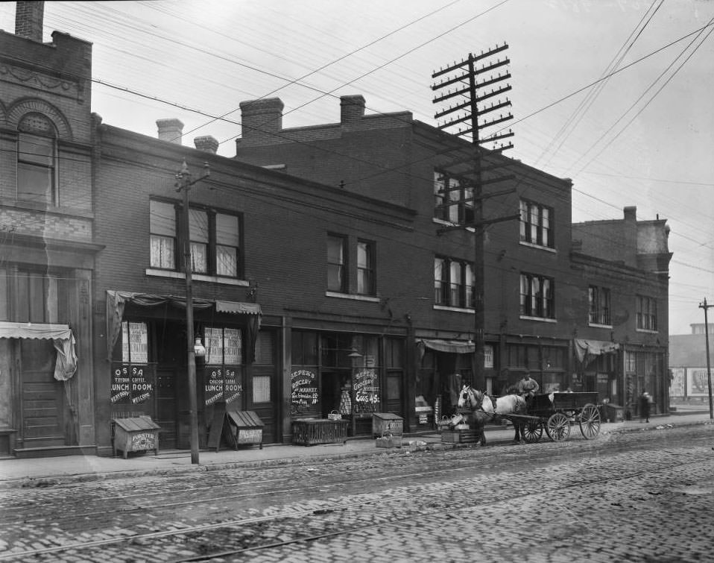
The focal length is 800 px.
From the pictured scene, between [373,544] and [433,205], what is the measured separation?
2323 centimetres

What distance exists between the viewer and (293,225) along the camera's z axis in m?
24.7

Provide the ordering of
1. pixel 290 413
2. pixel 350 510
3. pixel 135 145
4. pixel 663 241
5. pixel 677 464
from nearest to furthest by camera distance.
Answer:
pixel 350 510, pixel 677 464, pixel 135 145, pixel 290 413, pixel 663 241

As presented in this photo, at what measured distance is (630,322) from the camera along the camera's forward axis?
44.5 m

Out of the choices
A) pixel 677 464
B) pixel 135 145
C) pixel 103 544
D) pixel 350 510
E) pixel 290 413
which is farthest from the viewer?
pixel 290 413

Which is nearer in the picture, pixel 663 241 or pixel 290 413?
pixel 290 413

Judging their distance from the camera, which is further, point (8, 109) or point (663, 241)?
point (663, 241)

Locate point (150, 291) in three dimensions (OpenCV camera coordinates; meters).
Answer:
(-5.31, 0.27, 20.59)

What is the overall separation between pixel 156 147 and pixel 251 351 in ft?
20.5

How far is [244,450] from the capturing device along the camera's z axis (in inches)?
843

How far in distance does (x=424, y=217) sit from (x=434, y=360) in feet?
18.2

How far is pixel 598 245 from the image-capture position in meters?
53.6

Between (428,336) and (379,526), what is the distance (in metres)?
20.9

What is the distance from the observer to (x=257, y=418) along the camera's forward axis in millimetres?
22047

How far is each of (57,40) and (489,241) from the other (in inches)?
786

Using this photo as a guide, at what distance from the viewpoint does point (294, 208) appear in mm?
24781

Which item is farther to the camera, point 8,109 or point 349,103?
point 349,103

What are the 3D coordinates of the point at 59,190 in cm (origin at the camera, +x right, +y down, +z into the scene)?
(-697, -213, 1869)

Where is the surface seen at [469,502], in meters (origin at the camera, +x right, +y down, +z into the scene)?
(1.62, 3.17, 11.43)

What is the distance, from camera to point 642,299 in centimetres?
4631

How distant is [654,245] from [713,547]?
44343mm

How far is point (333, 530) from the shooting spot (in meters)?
9.24

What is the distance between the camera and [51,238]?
18.2 metres
